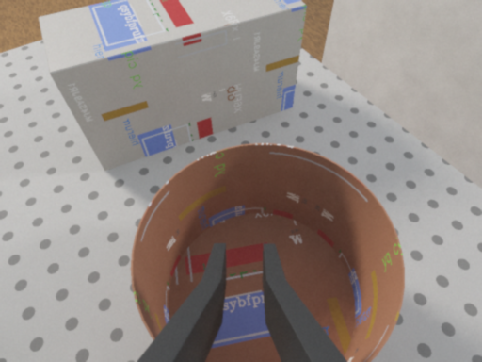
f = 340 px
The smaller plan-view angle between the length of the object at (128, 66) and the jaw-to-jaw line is 25°.
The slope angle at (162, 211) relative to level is 89°.
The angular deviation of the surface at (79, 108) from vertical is 0°.
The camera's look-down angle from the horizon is 55°.
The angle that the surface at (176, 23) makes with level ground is 0°.
